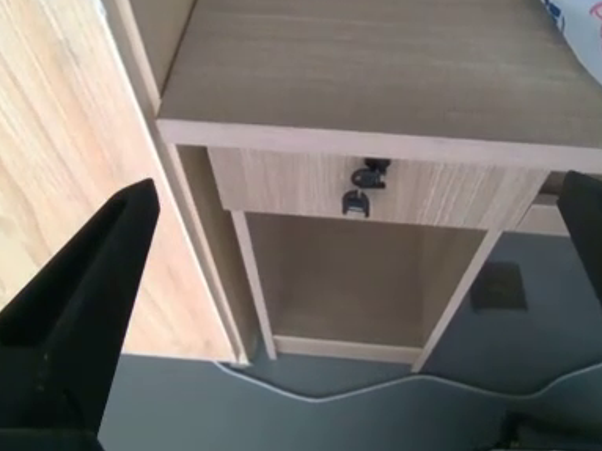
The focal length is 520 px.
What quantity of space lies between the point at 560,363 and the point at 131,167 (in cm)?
90.8

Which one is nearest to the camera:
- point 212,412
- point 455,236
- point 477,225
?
point 477,225

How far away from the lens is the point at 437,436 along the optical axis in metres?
0.940

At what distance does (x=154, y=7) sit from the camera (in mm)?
390

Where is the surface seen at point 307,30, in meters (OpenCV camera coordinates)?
(0.006, -0.173, 0.458)

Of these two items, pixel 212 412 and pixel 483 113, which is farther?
pixel 212 412

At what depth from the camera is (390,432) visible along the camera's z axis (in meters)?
0.943

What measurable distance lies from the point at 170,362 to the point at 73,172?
62.5 centimetres

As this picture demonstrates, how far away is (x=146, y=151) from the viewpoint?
0.449m

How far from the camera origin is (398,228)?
1053 millimetres

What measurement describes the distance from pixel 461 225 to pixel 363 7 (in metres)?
0.231

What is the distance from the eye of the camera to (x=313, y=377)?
99.9 centimetres

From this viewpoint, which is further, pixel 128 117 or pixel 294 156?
pixel 294 156

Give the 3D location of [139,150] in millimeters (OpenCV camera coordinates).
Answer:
(-139, -65, 447)

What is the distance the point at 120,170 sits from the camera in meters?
0.477

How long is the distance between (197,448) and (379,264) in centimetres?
47.2

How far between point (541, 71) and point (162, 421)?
2.802 feet

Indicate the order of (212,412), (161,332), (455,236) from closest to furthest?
(455,236), (161,332), (212,412)

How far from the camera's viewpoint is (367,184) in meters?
0.436

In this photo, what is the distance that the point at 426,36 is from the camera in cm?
45.3

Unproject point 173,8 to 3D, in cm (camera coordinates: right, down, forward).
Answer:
(-10.7, -18.2, 43.3)

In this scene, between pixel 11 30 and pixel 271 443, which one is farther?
pixel 271 443

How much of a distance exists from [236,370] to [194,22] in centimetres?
71.7
